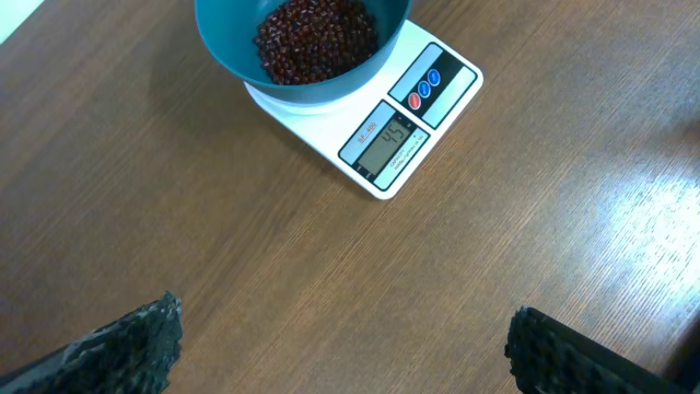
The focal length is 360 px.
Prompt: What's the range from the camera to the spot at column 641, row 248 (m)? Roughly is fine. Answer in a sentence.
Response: From the viewpoint of this photo, the spot at column 641, row 248 is 0.29 meters away.

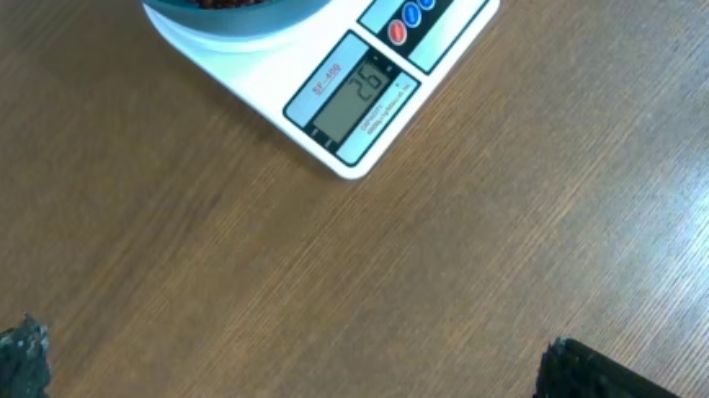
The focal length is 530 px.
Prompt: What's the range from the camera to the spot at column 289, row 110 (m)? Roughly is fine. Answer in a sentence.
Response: From the viewpoint of this photo, the spot at column 289, row 110 is 0.32 meters away.

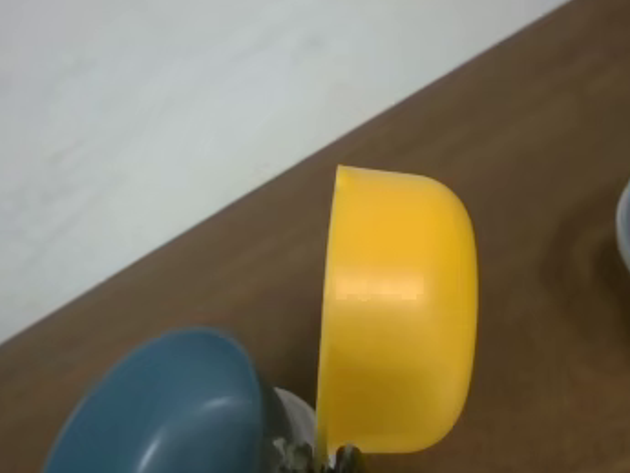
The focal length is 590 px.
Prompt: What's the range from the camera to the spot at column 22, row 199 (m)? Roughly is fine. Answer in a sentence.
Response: From the viewpoint of this photo, the spot at column 22, row 199 is 0.61 meters away.

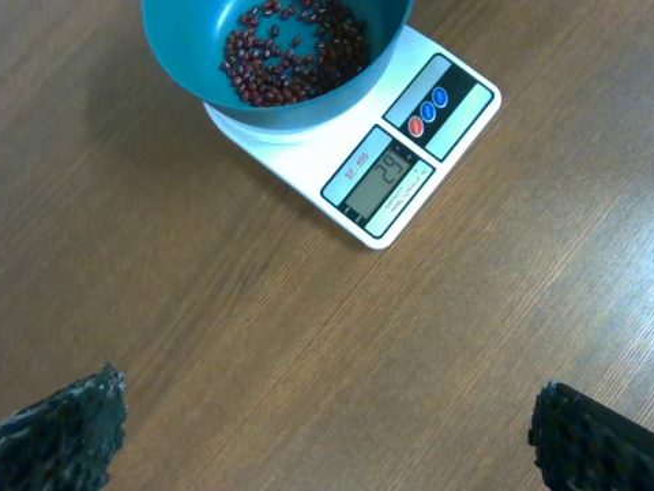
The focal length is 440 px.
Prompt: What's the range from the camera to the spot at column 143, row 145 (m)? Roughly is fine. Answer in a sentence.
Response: From the viewpoint of this photo, the spot at column 143, row 145 is 0.37 meters away.

